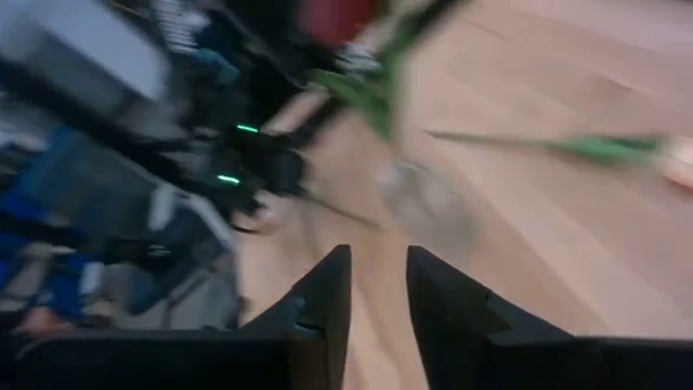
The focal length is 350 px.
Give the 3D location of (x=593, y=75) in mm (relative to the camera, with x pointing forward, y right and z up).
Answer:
(405, 288, 142)

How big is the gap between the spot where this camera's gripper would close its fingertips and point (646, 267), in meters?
0.301

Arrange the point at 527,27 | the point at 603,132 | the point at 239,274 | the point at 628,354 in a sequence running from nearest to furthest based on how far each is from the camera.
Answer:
the point at 628,354 → the point at 603,132 → the point at 527,27 → the point at 239,274

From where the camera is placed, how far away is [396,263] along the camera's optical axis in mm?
447

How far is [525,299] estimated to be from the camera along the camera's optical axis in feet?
1.092

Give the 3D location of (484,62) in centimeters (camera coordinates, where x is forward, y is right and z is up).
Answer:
(53.3, 20.9, 20.6)

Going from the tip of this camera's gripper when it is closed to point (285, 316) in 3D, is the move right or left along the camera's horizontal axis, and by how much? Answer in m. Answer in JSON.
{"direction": "left", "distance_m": 0.022}

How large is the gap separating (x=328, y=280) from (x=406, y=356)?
0.343m

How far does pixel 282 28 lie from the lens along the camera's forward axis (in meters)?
0.602

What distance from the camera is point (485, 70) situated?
52.2 cm

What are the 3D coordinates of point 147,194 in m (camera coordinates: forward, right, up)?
(1.769, -1.022, 0.012)

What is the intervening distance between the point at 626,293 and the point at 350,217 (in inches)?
13.71

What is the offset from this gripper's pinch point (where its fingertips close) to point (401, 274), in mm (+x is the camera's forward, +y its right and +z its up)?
(326, 56, -78)

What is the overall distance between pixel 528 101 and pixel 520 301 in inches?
10.18

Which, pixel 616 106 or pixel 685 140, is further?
pixel 616 106

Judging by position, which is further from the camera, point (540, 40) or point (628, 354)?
point (540, 40)

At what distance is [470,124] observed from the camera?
489mm

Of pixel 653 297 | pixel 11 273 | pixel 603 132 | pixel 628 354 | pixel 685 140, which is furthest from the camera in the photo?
pixel 11 273

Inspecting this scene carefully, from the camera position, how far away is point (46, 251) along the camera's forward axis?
2.835 m

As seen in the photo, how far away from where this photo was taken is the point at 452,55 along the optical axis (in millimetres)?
590

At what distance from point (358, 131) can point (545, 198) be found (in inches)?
14.21

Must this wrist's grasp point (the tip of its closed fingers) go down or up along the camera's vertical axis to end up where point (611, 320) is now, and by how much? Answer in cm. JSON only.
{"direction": "down", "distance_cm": 8.3}

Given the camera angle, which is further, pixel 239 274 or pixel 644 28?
pixel 239 274

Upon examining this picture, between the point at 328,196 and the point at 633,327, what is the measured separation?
43.6 centimetres

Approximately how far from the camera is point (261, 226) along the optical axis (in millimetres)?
693

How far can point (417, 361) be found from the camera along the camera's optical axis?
1.202 feet

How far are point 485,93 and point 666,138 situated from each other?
0.222 meters
